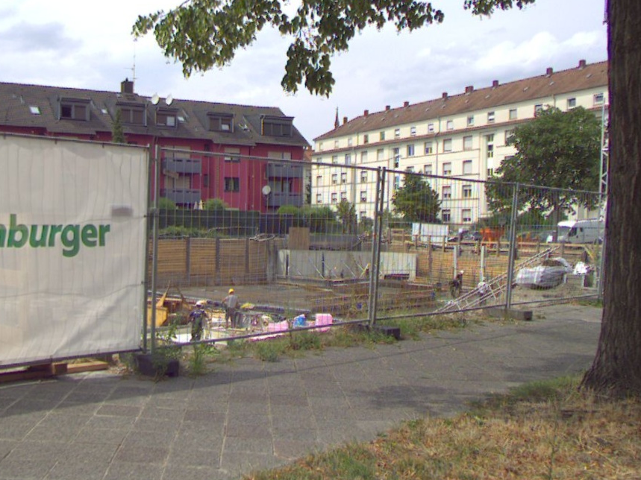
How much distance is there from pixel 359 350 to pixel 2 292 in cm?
382

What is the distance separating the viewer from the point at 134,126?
6398 centimetres

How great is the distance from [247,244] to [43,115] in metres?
21.0

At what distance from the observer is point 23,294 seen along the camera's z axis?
559 centimetres

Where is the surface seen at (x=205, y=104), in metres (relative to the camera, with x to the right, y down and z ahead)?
(-11.67, -13.20, 74.00)

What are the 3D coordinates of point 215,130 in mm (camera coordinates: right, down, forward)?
(-10041, -10066, 69830)

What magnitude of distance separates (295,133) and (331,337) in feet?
223

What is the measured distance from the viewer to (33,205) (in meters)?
5.61

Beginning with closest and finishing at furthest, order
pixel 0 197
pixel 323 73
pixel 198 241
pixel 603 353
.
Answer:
pixel 0 197
pixel 323 73
pixel 603 353
pixel 198 241

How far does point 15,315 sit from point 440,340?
495cm

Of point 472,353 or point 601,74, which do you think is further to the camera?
point 601,74

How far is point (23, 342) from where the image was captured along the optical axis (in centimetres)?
558

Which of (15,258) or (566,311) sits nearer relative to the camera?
(15,258)

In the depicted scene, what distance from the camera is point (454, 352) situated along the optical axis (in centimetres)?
811

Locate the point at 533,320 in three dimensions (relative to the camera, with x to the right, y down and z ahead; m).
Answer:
(2.88, 1.08, 11.01)

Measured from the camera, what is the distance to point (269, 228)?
6094cm

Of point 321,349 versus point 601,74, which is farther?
point 601,74

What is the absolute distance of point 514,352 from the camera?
8.29 meters

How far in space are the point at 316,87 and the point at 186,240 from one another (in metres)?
46.2

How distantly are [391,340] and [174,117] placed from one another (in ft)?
205

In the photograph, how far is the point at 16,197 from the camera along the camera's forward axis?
18.1ft

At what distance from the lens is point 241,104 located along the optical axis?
76902mm

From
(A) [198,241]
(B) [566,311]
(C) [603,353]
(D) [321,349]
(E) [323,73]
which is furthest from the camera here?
(A) [198,241]
